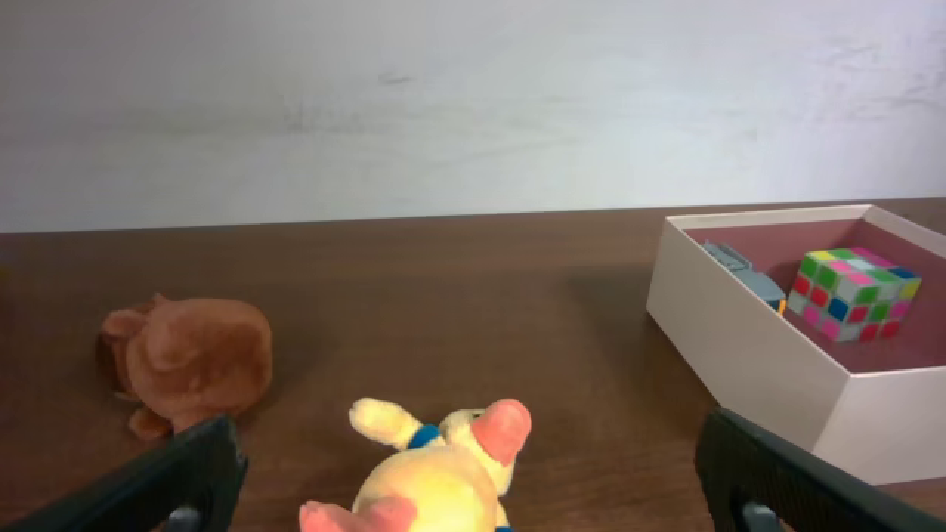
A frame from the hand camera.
How much further along its pointing direction must the tool tip go to reach the level of the plush seen at [432, 489]? (Unit: centimetres) A rough figure will do. Number only.
7
Would the gripper have to move left or right to meet the plush seen at [432, 489]?
left
how far is the cube seen at [852, 294] in front of gripper along the direction its pointing
(Unit: centimetres) A rough figure will do. Number only.
25
